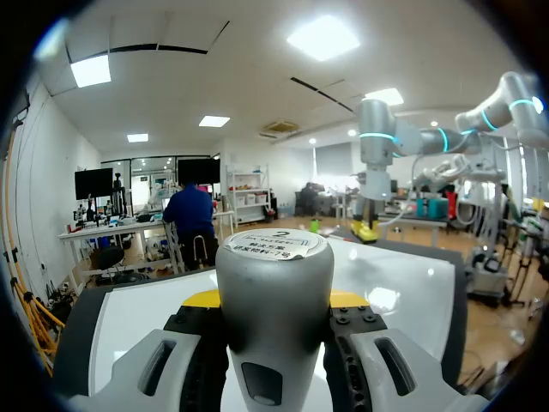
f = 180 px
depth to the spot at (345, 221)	485.4 centimetres
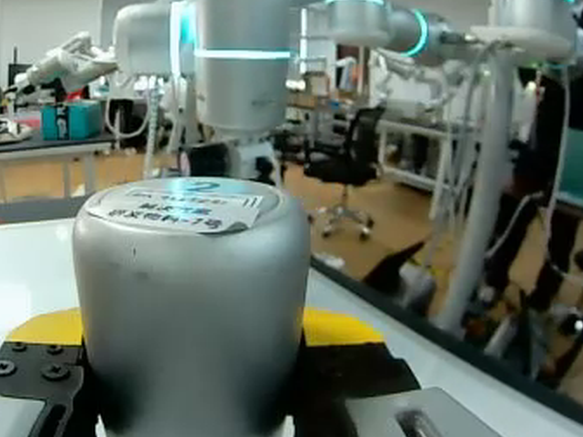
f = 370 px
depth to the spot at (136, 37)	38.3 centimetres
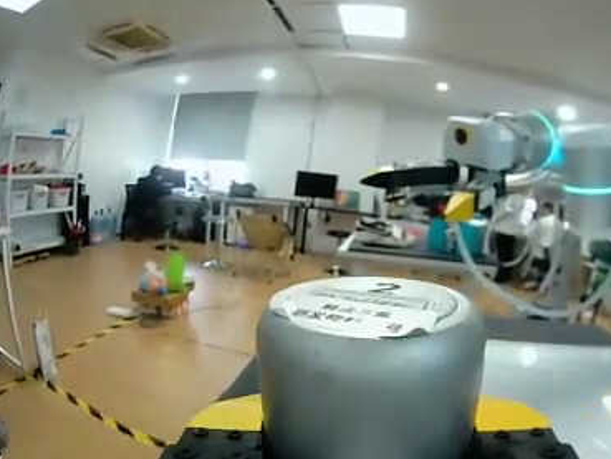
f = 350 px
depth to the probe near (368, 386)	6.0 centimetres
